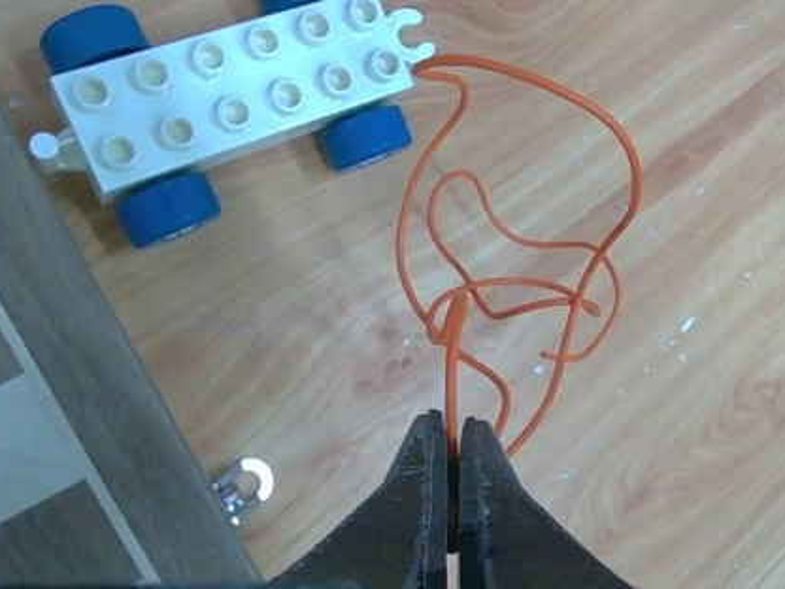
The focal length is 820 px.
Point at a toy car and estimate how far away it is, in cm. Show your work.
Location: (172, 106)
Opposite edges: (33, 155), (398, 33)
Apparent size = √((398 - 33)² + (155 - 33)²) = 385 px
True size ≈ 10.8 cm
Depth = focal length · true size / apparent size = 820 · 10.8 / 385 = 23.0 cm
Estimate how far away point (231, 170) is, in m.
0.251
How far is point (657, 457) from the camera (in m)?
0.316
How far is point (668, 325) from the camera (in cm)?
32.0
